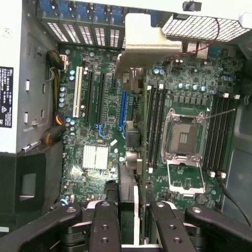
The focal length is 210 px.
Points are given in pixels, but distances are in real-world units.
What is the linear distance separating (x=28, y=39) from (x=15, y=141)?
4.58 inches

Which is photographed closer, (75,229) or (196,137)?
(75,229)

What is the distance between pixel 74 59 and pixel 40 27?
96 mm

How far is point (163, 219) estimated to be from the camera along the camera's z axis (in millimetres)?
94

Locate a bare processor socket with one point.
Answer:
(183, 136)

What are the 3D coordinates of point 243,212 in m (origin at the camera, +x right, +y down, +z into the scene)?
(0.183, 0.135, 0.326)

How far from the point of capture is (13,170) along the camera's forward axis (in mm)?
223

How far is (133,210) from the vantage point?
0.380ft

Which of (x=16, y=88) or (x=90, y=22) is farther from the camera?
(x=90, y=22)

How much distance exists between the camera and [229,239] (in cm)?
8.9

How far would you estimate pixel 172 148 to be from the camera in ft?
1.256

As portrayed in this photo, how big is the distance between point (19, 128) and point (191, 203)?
336mm

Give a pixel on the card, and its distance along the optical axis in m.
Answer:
(127, 189), 0.127 m

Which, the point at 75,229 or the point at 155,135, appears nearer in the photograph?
the point at 75,229

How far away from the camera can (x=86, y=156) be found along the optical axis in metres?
0.367

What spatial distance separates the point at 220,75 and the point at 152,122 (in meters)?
0.149

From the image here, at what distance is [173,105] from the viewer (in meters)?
0.376

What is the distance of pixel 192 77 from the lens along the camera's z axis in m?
0.374

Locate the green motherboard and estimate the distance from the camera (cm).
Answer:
(96, 181), 38.0 cm

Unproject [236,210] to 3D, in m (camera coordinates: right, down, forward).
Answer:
(0.189, 0.145, 0.358)
